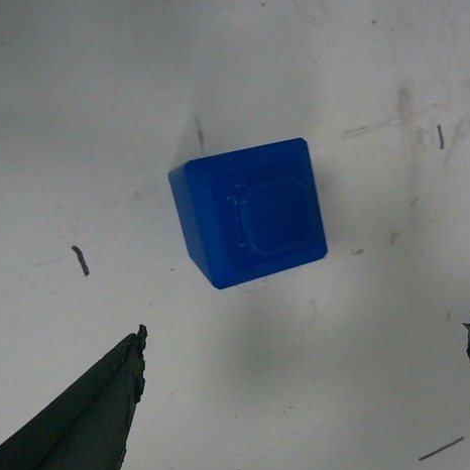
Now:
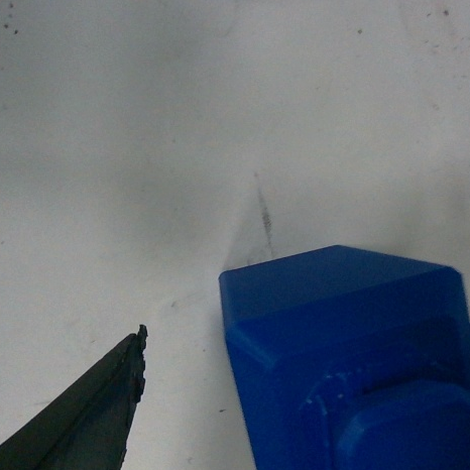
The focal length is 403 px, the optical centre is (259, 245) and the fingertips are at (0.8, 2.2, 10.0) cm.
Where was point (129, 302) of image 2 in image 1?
[104, 191]
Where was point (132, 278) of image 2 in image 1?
[106, 174]
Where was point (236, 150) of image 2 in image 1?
[178, 85]
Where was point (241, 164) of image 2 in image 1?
[182, 95]
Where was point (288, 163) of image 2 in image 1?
[215, 96]
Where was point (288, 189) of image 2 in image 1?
[215, 114]
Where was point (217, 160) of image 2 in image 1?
[165, 92]
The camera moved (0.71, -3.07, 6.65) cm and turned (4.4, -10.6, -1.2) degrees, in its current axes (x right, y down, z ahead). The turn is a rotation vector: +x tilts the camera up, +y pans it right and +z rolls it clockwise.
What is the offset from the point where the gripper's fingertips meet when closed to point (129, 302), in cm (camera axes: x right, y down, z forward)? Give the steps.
In image 1: (104, 191)
Lens distortion: small
Corrected for the turn = (104, 191) rotated by (-4.4, 10.6, 1.2) degrees = (186, 222)
Disparity in y = 222 - 302 = -80 px
Pixels from centre = 222 - 245 = -23 px
Depth = (focal length * move down - pixels from centre * move ahead) / disparity = (403 * (-3.07) - (-23) * 6.65) / (-80) = (-1237.21 - (-152.95)) / (-80) = -1084.26 / (-80) = 13.6 cm
Right of the camera = (x - centre x) * depth / focal length = (129 - 259) * 13.6 / 403 = -4.4 cm
Down from the camera = (y - centre y) * depth / focal length = (302 - 245) * 13.6 / 403 = 1.9 cm
Offset = (right, down, depth) - fingertips = (-4.4, 1.9, 13.6) - (0.8, 2.2, 10.0) = (-5.2, -0.3, 3.6) cm
Between the fingers? no
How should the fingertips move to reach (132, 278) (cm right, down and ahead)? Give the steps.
In image 1: (106, 174)
Lens distortion: small
Corrected for the turn = (106, 174) rotated by (-4.4, 10.6, 1.2) degrees = (189, 206)
Disparity in y = 206 - 278 = -72 px
Pixels from centre = 206 - 245 = -39 px
Depth = (focal length * move down - pixels from centre * move ahead) / disparity = (403 * (-3.07) - (-39) * 6.65) / (-72) = (-1237.21 - (-259.35)) / (-72) = -977.86 / (-72) = 13.6 cm
Right of the camera = (x - centre x) * depth / focal length = (132 - 259) * 13.6 / 403 = -4.3 cm
Down from the camera = (y - centre y) * depth / focal length = (278 - 245) * 13.6 / 403 = 1.1 cm
Offset = (right, down, depth) - fingertips = (-4.3, 1.1, 13.6) - (0.8, 2.2, 10.0) = (-5.1, -1.1, 3.6) cm
Between the fingers? no
